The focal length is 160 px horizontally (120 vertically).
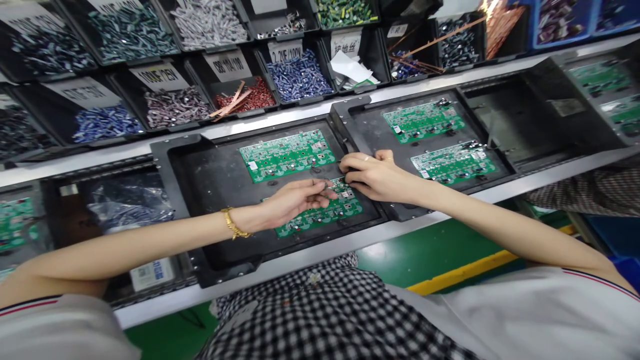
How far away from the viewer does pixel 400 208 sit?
0.251 metres

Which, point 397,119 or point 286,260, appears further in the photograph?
point 397,119

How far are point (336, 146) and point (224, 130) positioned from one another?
213mm

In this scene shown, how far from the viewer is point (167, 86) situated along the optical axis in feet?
0.960

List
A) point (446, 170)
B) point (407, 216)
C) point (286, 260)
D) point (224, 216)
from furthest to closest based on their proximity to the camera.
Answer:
point (446, 170) > point (286, 260) > point (407, 216) > point (224, 216)

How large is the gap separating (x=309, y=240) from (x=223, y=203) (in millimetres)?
175

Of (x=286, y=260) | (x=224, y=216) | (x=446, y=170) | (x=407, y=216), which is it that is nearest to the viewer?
(x=224, y=216)

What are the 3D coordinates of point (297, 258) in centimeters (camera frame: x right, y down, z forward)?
(-3.4, 17.8, 27.2)

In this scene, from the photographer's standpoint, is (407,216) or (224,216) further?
(407,216)

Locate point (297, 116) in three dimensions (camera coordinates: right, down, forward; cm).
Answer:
(-3.9, -16.6, 30.3)

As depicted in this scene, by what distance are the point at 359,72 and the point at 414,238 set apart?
1136 mm

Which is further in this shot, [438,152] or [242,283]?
[438,152]

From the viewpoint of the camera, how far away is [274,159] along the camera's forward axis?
0.294 m

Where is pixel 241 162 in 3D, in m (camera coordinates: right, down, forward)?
(-0.141, -0.047, 0.292)

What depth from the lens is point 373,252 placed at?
1.012 metres

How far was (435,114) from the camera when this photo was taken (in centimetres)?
33.7

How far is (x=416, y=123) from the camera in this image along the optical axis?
33.0 cm

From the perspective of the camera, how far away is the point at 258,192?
0.283 m

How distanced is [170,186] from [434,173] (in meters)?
0.461

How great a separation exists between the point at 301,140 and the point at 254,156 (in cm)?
9.8

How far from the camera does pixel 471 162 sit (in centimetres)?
32.4

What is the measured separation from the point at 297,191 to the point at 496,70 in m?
0.600

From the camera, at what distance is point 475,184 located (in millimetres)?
316
